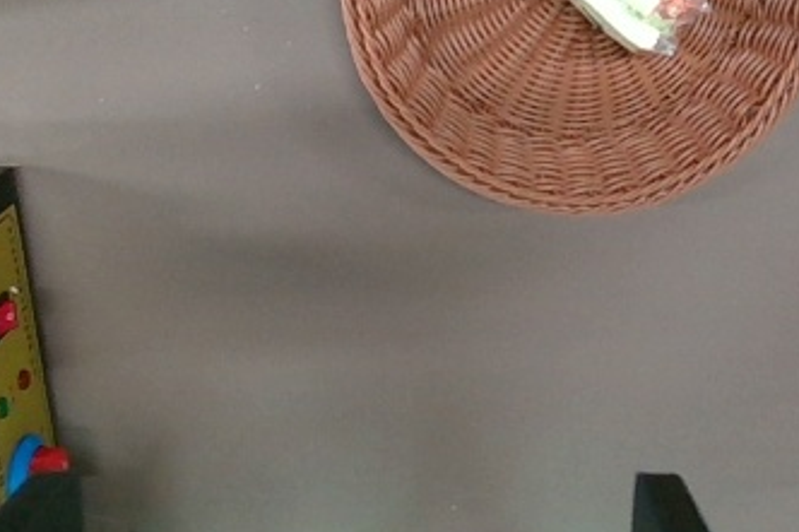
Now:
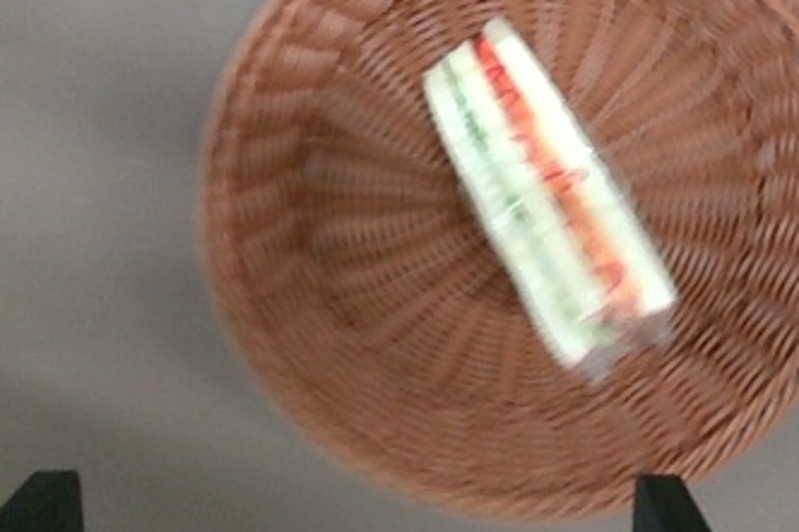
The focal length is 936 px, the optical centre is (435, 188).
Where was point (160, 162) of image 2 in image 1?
[305, 38]
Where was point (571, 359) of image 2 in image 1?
[649, 45]
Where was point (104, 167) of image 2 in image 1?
[266, 56]
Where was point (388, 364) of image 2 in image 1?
[518, 129]
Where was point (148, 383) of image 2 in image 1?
[347, 207]
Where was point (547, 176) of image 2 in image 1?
out of view
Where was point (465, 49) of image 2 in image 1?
out of view
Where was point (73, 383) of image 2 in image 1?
[293, 226]
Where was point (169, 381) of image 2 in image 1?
[362, 200]
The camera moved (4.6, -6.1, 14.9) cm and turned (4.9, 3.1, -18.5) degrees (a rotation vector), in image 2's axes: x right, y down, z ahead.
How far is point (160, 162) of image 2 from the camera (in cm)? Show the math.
In image 1: (305, 38)
Lens distortion: small
Corrected for the turn = (305, 38) rotated by (-4.9, -3.1, 18.5) degrees = (297, 76)
Shift in x = 297 - 160 = 137 px
Pixels from centre = 297 - 435 = -138 px
Depth = (focal length · move right - pixels from centre · move ahead) / shift = (936 · 4.6 - (-138) · 14.9) / 137 = (4305.6 - (-2056.2)) / 137 = 6361.8 / 137 = 46.4 cm
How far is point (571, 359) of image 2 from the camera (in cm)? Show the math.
In image 1: (649, 45)
Lens distortion: small
Corrected for the turn = (649, 45) rotated by (-4.9, -3.1, 18.5) degrees = (617, 192)
Shift in y = 192 - 359 = -167 px
Pixels from centre = 192 - 188 = 4 px
Depth = (focal length · move down - pixels from centre · move ahead) / shift = (936 · (-6.1) - 4 · 14.9) / (-167) = (-5709.6 - 59.6) / (-167) = -5769.2 / (-167) = 34.5 cm
